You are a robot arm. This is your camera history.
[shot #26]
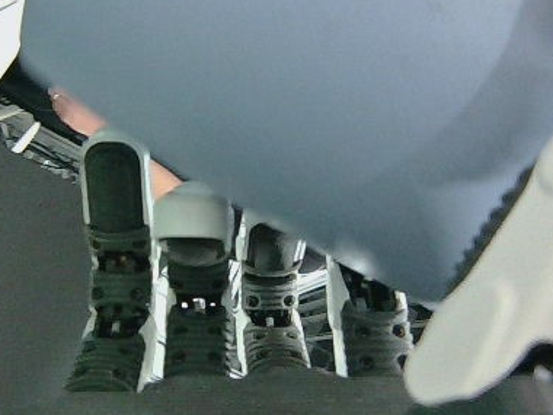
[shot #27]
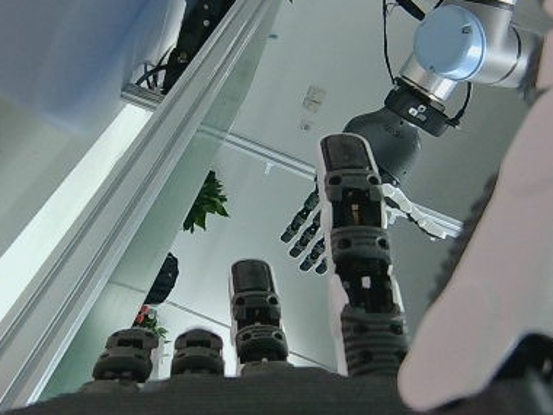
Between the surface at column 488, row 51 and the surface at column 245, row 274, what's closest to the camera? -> surface at column 245, row 274
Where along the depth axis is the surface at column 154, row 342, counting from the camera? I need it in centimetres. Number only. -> 21.5
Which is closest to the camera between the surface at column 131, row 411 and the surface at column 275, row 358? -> surface at column 131, row 411
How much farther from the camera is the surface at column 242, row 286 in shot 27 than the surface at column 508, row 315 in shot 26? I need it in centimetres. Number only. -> 18.7
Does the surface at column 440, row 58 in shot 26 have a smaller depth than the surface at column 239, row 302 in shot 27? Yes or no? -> yes
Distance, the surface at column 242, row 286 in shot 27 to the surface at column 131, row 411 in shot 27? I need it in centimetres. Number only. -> 17.7
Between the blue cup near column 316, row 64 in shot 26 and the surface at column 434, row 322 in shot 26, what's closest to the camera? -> surface at column 434, row 322 in shot 26
